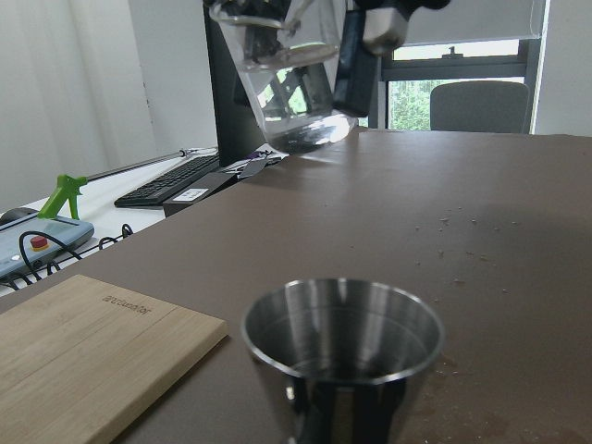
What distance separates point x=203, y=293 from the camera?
51.0 centimetres.

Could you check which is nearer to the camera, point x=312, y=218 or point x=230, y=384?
Point x=230, y=384.

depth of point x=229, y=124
91.8 centimetres.

